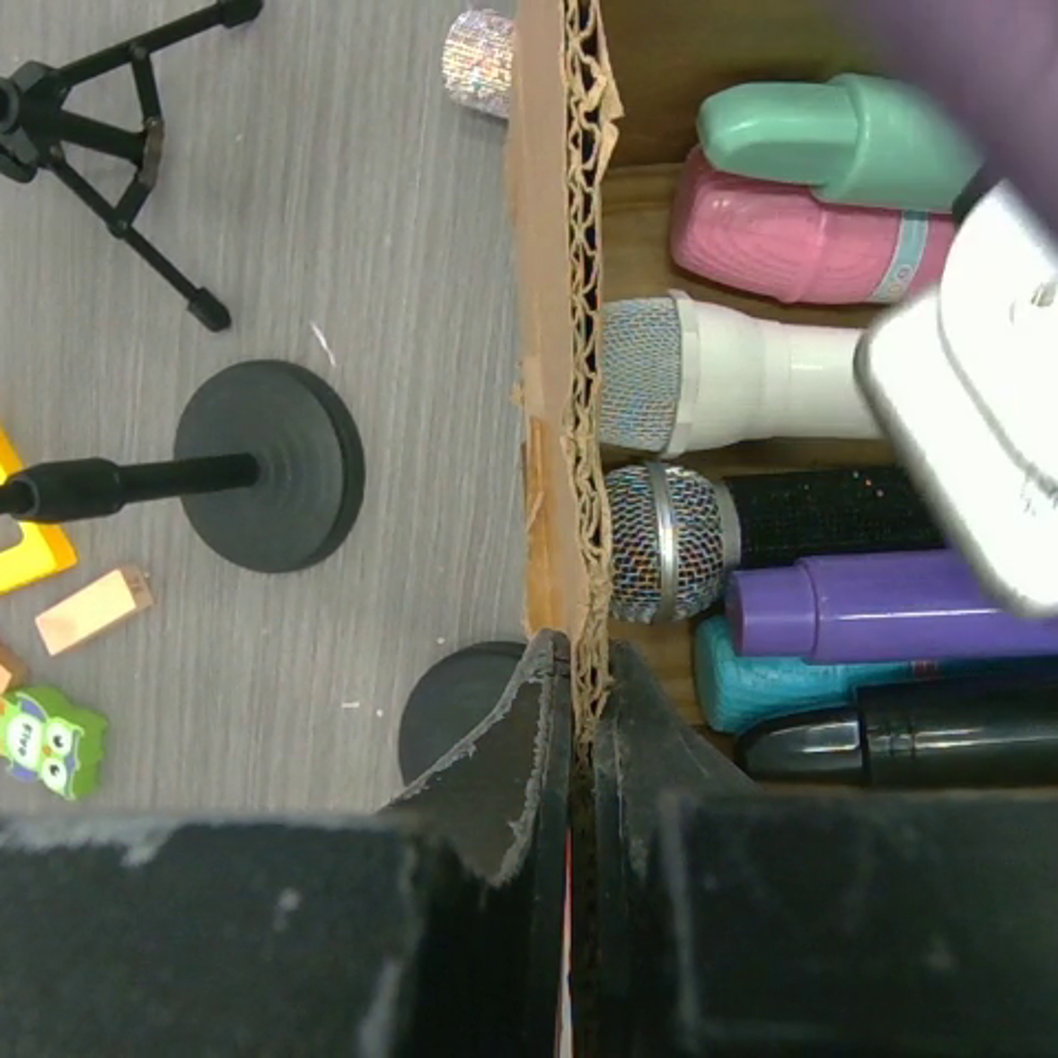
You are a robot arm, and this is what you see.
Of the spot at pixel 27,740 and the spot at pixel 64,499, the spot at pixel 64,499 is higher.
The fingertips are 27.9 centimeters off the floor.
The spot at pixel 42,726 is 1.7 centimeters above the floor.
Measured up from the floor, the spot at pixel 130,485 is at 10.4 centimeters.
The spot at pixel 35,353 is 0.0 centimeters above the floor.
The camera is 41.6 centimeters above the floor.
